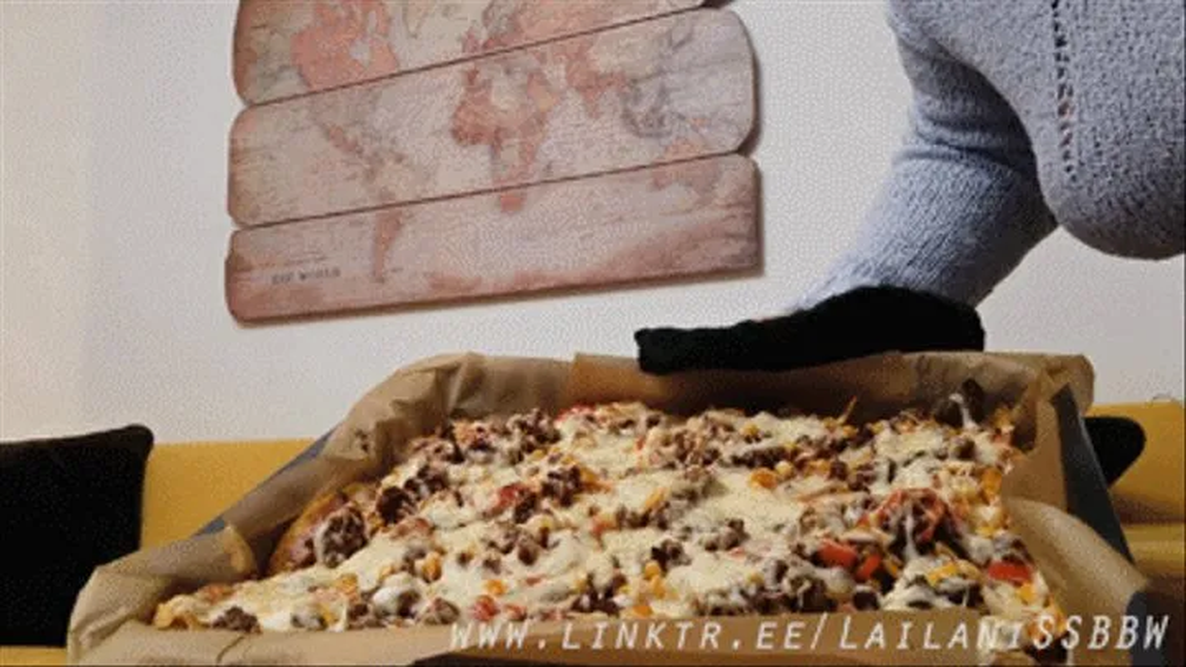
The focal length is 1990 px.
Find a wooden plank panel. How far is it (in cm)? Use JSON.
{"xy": [503, 244], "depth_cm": 216.8}
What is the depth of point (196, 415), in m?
2.421
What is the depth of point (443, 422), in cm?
144.0
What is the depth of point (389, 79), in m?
2.275
